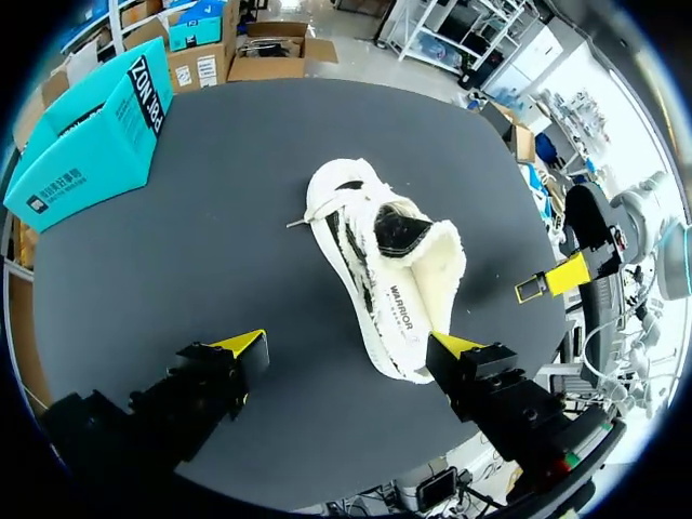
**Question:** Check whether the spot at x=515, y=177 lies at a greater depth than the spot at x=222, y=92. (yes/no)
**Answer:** Yes.

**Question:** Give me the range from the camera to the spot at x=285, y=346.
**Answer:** 21.4 cm.

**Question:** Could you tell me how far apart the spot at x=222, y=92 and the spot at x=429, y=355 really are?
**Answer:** 47.5 cm.

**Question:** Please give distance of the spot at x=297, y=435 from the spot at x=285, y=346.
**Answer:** 10.6 cm.

